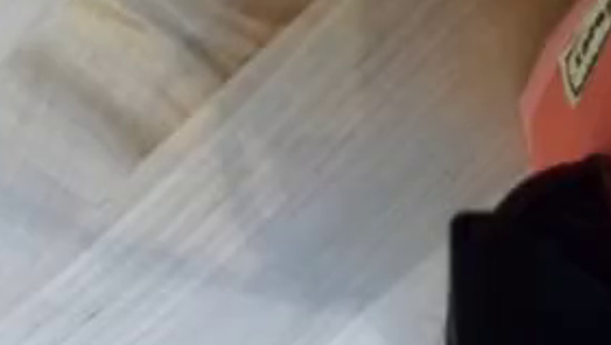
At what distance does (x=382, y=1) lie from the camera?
0.238 meters

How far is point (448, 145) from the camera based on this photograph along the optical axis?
26.0cm

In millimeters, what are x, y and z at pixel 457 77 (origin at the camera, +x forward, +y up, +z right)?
(250, 30, 49)

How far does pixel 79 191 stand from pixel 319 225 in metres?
0.074

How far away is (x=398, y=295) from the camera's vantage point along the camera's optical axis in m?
0.281

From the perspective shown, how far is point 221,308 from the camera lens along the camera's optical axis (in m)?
0.277

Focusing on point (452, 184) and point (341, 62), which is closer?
point (341, 62)

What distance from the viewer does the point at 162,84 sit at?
0.244 m

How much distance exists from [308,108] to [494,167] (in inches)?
2.62

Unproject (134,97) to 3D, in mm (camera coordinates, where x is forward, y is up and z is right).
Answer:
(245, 22, -49)

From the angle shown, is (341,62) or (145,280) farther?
(145,280)

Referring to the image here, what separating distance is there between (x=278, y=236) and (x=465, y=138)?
2.75 inches

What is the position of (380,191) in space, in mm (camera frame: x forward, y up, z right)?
(264, -6, 25)

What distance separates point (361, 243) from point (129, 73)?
3.64 inches

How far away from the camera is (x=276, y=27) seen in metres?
0.239

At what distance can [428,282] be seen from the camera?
280 millimetres

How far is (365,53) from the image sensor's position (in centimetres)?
24.5

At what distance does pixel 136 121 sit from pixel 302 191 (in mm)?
55

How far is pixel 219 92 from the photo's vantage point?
0.246 m
